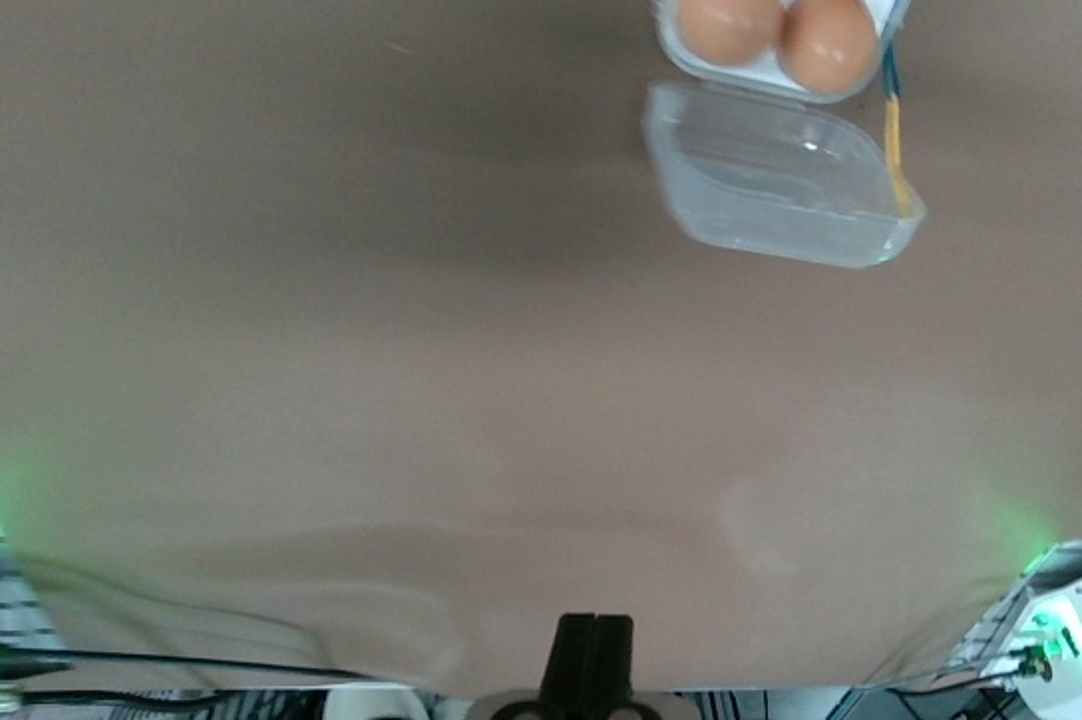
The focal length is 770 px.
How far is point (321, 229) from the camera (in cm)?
40.6
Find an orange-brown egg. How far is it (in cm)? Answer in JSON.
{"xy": [730, 6], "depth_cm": 30.8}
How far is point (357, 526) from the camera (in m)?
0.570
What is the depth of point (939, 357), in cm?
52.6
